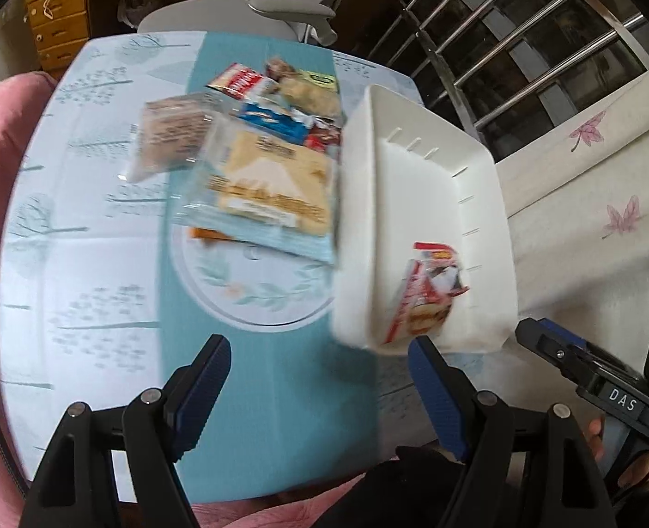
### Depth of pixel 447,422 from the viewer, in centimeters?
7.3 cm from the camera.

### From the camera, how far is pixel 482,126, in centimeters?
Looks like 43.4 cm.

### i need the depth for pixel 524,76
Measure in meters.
Around 0.329 m.

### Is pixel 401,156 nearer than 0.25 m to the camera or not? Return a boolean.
false

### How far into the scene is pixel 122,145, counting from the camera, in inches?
It's about 10.0 in away.

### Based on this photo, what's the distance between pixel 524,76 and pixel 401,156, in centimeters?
~29.9 cm

